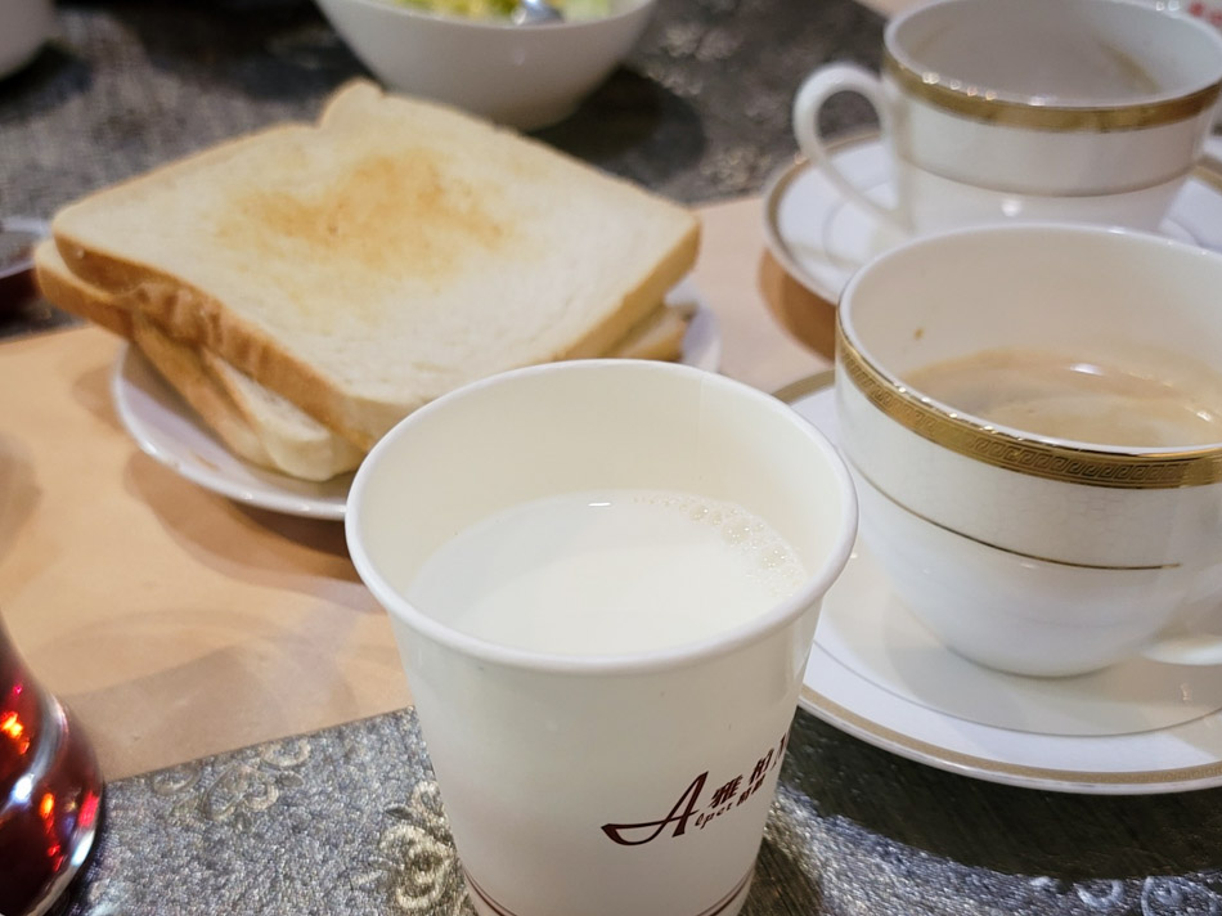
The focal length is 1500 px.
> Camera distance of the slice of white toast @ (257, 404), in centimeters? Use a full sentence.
From where the picture was taken, the slice of white toast @ (257, 404) is about 33.2 cm away.
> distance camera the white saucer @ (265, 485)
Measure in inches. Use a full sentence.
The estimated depth of the white saucer @ (265, 485) from the camera is 12.8 in.
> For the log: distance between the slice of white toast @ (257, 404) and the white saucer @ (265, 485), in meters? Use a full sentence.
A string stretched from the slice of white toast @ (257, 404) to the white saucer @ (265, 485) would measure 0.020 m.
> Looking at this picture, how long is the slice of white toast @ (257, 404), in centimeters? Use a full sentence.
A ruler laid along the slice of white toast @ (257, 404) would read about 14.5 cm.
